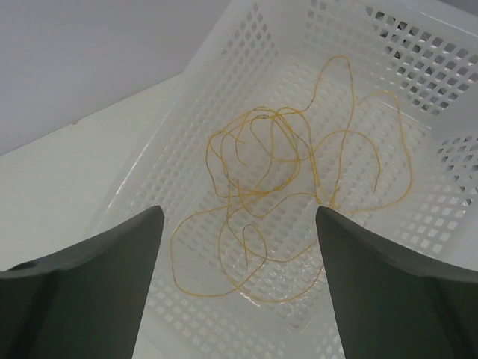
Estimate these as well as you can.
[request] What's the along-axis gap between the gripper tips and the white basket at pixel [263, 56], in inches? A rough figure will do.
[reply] Approx. 10 in.
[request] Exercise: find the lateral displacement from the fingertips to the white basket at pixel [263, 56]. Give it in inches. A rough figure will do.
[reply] For the white basket at pixel [263, 56]: 1 in right.
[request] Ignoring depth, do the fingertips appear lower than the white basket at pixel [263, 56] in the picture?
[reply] Yes.
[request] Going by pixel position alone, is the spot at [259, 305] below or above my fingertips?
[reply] In the image, the spot at [259, 305] is below the fingertips.
